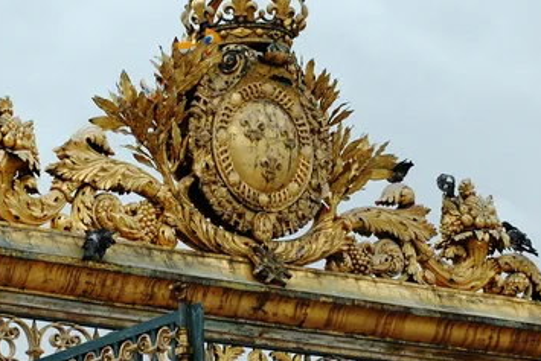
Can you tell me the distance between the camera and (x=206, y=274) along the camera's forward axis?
662 inches

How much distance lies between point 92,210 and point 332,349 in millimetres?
1782

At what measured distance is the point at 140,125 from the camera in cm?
1674

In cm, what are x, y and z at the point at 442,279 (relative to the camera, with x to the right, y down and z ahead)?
(104, 60, 1814)

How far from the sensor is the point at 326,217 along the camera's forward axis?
17586 millimetres

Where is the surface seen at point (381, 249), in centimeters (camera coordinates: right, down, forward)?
(66, 41, 1781)

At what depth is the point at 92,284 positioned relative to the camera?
1628 cm

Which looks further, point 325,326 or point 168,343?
point 325,326

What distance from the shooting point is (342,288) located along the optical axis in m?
17.5

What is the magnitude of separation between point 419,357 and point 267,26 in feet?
7.12

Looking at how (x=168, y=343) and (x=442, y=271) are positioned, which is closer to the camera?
(x=168, y=343)

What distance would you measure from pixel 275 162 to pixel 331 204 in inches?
20.9

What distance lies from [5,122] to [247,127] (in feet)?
5.42

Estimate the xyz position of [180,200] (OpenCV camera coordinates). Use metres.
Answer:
(-0.51, 0.11, 16.88)

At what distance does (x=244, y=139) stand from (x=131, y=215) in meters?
0.90

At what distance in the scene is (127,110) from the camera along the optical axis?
16.7 m

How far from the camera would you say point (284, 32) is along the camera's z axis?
17.5 meters

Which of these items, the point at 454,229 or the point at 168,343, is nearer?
the point at 168,343

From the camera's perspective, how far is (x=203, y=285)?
16.7 metres

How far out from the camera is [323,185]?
57.6 ft

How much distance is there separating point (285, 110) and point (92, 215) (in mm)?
1537
